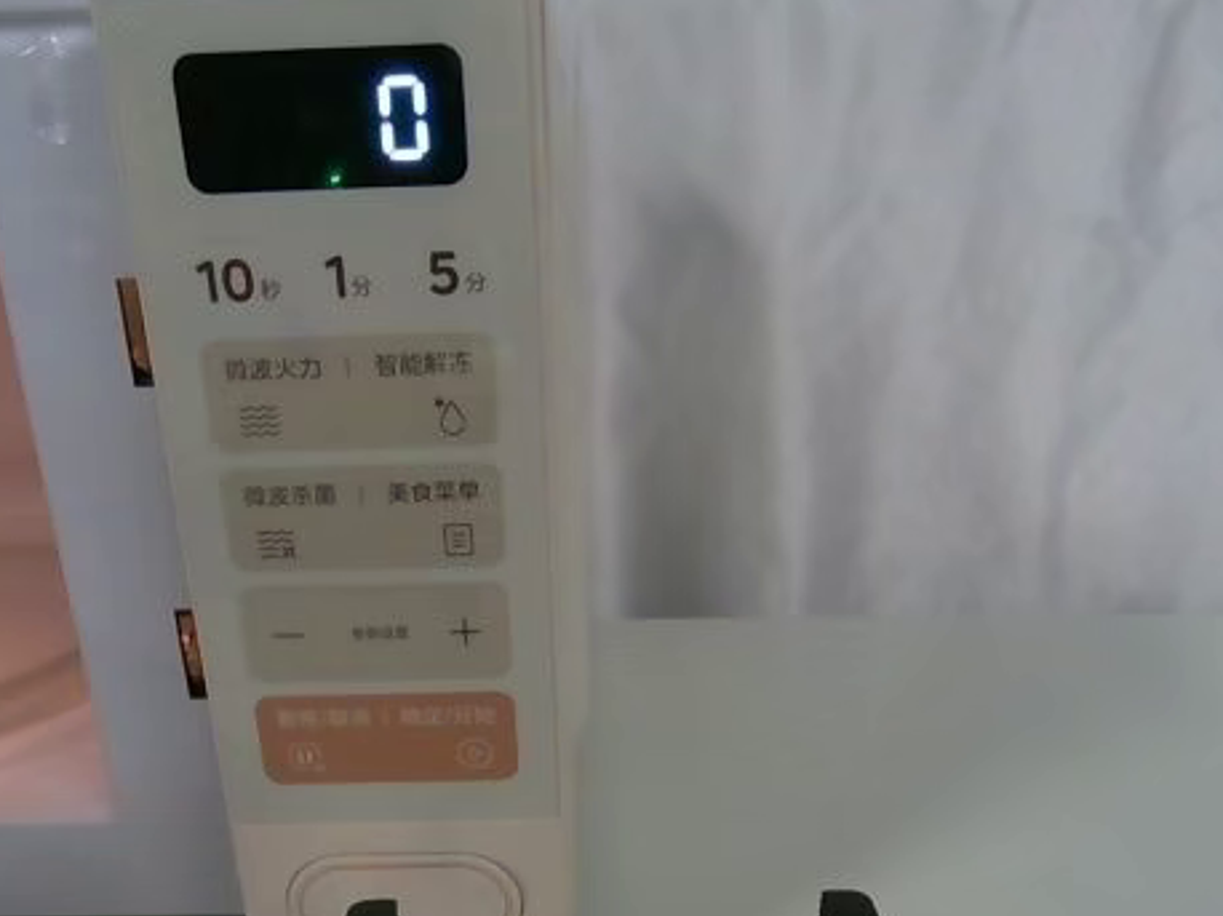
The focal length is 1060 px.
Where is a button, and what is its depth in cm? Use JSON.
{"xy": [463, 903], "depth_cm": 25.7}
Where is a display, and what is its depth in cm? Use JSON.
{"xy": [351, 116], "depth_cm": 19.0}
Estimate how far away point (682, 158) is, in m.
0.509
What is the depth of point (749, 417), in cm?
55.4
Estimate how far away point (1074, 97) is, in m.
0.488
